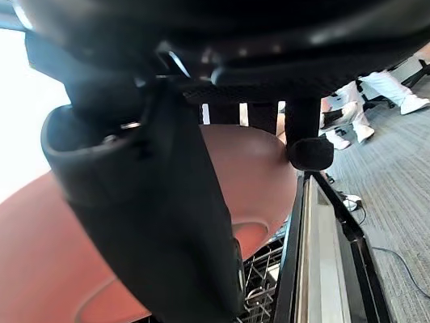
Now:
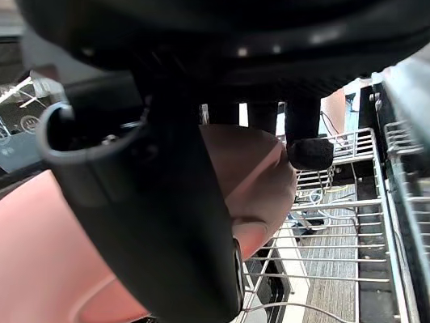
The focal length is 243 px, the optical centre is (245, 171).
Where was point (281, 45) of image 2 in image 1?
on the gripper
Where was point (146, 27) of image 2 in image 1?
on the gripper
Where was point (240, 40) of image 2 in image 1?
on the gripper
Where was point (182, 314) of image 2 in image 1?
on the gripper
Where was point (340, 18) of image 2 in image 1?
on the gripper
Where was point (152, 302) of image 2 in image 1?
on the gripper
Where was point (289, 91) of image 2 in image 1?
on the gripper
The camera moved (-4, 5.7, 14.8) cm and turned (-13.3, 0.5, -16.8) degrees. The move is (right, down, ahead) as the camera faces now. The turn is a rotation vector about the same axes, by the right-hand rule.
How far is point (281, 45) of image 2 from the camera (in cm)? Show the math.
Match in image 1: it moves with the camera, so can't triangulate
Depth by eye ≈ 4.7 cm
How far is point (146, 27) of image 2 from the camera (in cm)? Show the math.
Match in image 1: it moves with the camera, so can't triangulate
Depth by eye ≈ 4.2 cm
